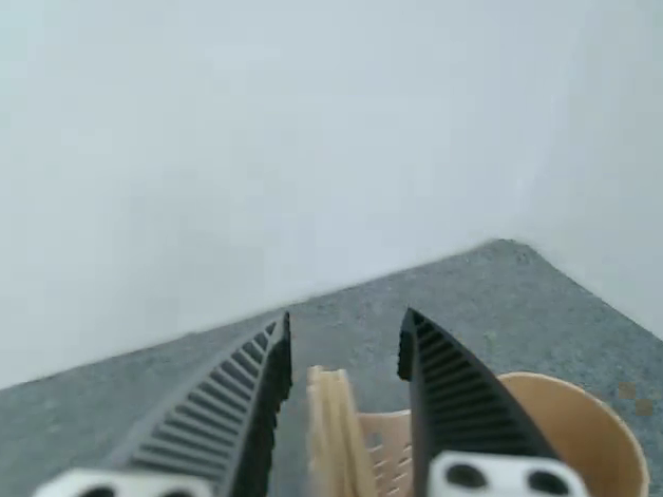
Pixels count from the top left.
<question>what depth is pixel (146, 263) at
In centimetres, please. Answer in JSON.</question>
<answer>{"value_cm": 41}</answer>
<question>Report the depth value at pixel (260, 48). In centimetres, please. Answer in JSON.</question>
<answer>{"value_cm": 36}</answer>
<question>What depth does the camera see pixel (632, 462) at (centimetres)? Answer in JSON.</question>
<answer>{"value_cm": 21}</answer>
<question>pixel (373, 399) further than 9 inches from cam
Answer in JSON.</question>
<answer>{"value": true}</answer>
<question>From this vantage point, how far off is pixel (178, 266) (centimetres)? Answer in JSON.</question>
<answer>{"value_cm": 43}</answer>
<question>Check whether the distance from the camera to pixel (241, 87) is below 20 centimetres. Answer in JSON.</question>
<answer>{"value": false}</answer>
